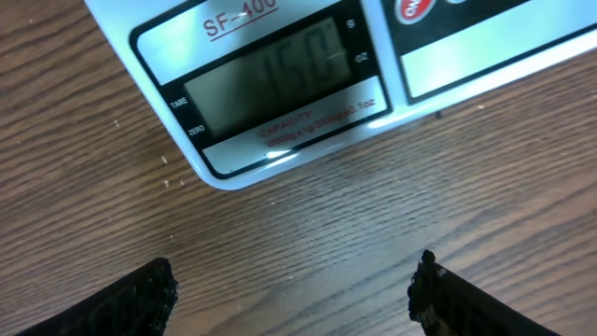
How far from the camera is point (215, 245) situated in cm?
14.1

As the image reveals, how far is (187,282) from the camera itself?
0.489ft

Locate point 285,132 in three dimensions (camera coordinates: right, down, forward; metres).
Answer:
(-0.005, -0.013, 0.106)

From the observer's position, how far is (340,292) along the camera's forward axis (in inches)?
5.94

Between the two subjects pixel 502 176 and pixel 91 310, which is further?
pixel 502 176

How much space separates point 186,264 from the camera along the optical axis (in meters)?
0.145

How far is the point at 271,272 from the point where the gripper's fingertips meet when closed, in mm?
55

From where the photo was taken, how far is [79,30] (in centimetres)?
10.8

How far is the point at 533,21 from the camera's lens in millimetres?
94

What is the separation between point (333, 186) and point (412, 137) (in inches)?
1.50

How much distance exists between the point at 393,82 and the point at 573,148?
0.088 meters

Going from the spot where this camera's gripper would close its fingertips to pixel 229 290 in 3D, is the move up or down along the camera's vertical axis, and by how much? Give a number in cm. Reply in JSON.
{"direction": "down", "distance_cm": 2.7}

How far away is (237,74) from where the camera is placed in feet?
0.316

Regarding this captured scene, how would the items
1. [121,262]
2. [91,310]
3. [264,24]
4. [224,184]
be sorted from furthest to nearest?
[121,262]
[224,184]
[264,24]
[91,310]

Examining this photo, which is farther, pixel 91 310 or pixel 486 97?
pixel 486 97

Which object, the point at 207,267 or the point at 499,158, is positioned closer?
the point at 499,158

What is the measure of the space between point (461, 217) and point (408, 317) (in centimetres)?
6.2

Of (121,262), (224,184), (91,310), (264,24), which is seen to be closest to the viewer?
(91,310)

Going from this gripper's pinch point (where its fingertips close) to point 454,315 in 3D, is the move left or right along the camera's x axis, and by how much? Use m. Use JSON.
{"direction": "right", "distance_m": 0.040}

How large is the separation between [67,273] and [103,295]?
108 millimetres

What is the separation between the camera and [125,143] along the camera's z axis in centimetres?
12.4

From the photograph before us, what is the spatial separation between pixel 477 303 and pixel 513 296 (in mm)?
114

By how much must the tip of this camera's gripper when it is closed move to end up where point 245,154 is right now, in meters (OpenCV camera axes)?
(-0.018, -0.039, 0.014)

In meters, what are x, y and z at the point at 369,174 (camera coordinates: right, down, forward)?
(0.030, 0.002, 0.128)

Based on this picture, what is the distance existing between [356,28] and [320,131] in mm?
34

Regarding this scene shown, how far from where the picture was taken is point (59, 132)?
122mm

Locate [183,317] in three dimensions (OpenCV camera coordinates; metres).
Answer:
(-0.061, 0.078, 0.157)
